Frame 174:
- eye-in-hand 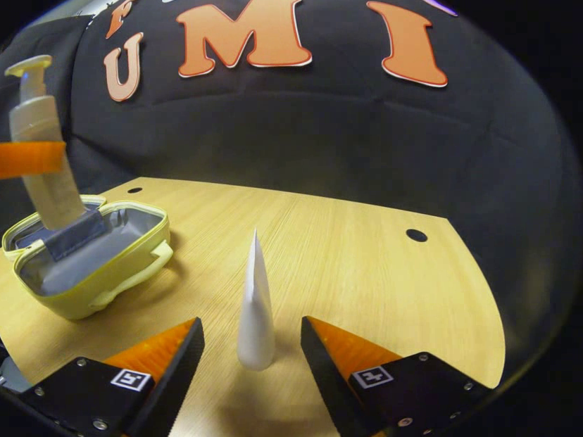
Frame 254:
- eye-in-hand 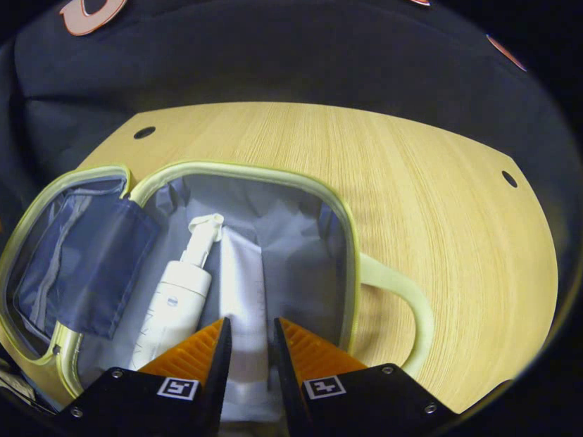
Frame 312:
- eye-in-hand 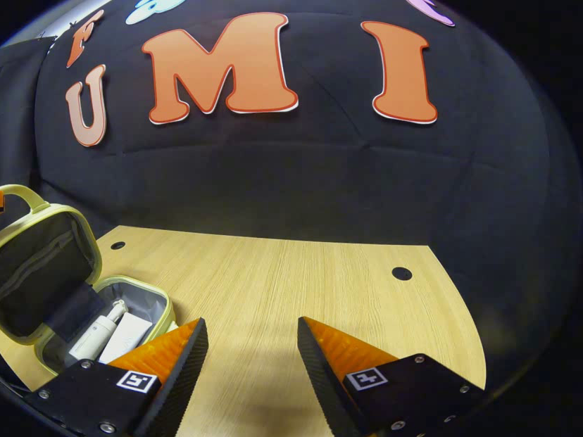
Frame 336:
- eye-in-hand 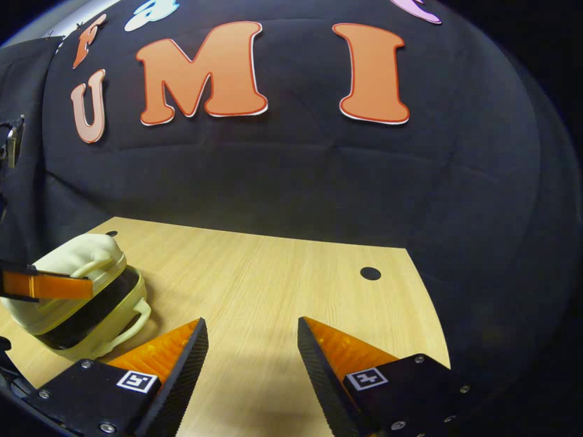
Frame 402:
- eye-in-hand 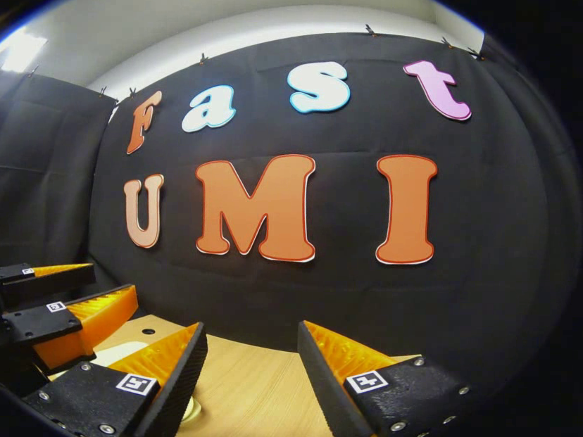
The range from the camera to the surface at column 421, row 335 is 48.4 cm.
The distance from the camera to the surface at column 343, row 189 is 52.6 cm.
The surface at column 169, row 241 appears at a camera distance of 66.7 cm.
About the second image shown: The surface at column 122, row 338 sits 13.5 cm from the camera.
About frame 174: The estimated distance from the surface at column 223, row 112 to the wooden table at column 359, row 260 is 49.5 cm.
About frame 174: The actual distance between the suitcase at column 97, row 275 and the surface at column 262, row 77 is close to 53.7 cm.
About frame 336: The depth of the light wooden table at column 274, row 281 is 48.0 cm.
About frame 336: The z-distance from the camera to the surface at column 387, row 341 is 32.8 cm.
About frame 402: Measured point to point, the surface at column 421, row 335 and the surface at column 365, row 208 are 44.6 cm apart.
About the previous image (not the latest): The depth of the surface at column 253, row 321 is 37.0 cm.
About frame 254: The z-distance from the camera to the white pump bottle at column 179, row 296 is 14.1 cm.
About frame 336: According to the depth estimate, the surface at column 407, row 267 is 53.3 cm from the camera.
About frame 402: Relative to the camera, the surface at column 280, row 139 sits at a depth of 57.5 cm.
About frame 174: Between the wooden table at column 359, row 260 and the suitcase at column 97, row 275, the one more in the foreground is the suitcase.
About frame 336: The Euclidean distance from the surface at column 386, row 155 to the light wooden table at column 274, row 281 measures 40.0 cm.
